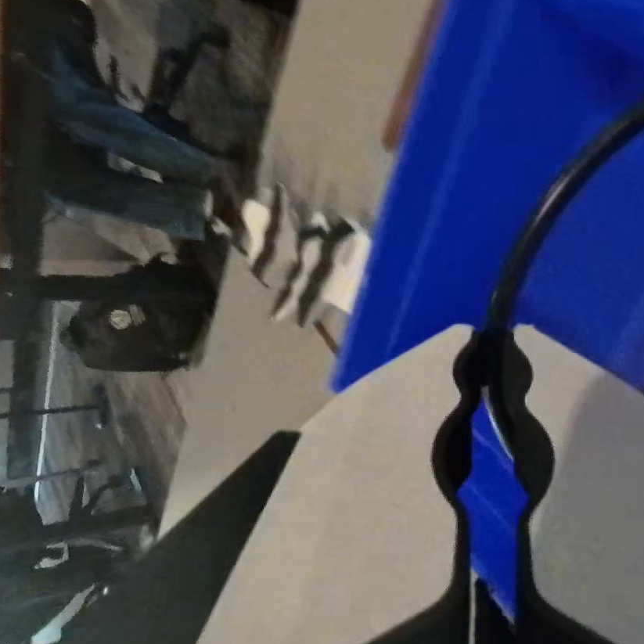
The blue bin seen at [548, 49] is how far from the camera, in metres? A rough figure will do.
0.27 m
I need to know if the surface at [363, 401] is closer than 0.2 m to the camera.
yes
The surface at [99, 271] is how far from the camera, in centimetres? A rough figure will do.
267 cm
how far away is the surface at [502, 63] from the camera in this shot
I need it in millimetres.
266 mm
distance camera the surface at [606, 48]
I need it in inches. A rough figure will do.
11 in
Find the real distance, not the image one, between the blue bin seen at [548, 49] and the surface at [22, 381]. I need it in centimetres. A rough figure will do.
521 cm
